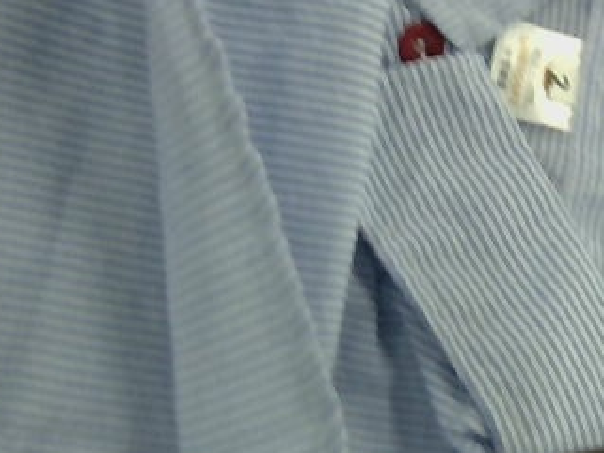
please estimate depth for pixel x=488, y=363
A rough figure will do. 0.20 m
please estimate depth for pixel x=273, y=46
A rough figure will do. 0.20 m
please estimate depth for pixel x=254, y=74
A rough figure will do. 0.20 m
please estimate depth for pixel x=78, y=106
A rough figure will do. 0.20 m
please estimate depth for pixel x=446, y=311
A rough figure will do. 0.21 m
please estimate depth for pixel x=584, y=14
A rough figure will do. 0.23 m
